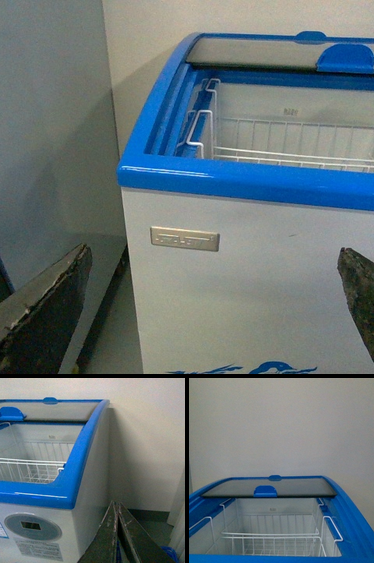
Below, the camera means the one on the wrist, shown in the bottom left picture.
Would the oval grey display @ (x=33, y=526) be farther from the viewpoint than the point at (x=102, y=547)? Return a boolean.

True

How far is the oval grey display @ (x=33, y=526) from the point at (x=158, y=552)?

0.279 m.

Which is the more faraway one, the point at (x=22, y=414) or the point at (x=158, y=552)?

The point at (x=22, y=414).

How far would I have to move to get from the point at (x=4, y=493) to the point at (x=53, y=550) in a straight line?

0.157 m.

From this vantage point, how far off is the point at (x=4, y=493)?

0.256 m.

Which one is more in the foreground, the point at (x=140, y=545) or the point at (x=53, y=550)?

The point at (x=140, y=545).

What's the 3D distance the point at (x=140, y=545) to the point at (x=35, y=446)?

0.831 m.

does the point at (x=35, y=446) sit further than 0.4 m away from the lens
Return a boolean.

True

